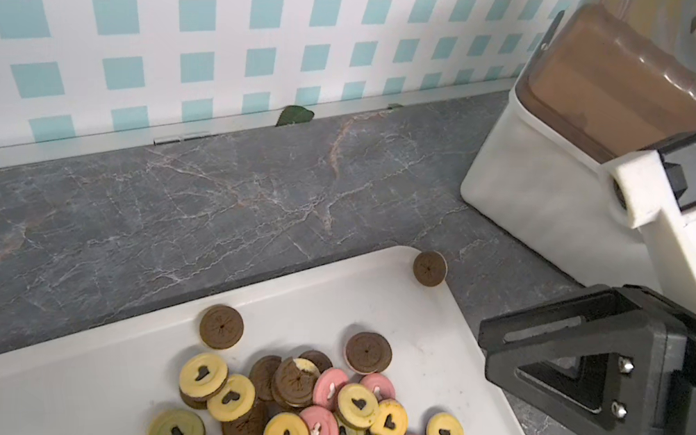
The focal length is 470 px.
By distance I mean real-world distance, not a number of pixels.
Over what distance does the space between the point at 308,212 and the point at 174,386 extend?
17.9cm

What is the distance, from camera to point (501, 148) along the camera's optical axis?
0.427 metres

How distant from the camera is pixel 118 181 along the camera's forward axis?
40.0 centimetres

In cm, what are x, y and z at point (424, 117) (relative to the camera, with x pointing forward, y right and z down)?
(55.9, 9.4, -11.2)

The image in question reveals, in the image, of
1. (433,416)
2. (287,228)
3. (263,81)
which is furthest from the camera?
(263,81)

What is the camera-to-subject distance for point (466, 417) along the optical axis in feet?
1.190

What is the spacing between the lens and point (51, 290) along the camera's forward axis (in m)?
0.338

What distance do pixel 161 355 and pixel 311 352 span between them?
4.10 inches

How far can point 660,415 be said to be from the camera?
0.664 feet

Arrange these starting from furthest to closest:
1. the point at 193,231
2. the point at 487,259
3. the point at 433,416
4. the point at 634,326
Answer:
1. the point at 487,259
2. the point at 193,231
3. the point at 433,416
4. the point at 634,326

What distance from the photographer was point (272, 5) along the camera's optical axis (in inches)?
17.07

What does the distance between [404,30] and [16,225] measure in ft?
1.328

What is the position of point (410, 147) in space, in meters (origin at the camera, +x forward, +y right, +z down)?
(0.524, 0.073, -0.073)

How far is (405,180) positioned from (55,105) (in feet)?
1.042

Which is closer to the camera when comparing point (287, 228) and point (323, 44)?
point (287, 228)

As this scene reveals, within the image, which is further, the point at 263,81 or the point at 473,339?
the point at 263,81

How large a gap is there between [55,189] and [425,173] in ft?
1.107

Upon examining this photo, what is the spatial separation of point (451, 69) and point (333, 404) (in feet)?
1.504

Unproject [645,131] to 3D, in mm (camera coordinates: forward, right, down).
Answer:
(348, 233, -62)

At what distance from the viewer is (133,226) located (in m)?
0.382

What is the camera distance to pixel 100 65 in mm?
403

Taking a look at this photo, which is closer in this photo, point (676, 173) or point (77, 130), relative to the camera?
point (676, 173)

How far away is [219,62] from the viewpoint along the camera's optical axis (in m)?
0.453
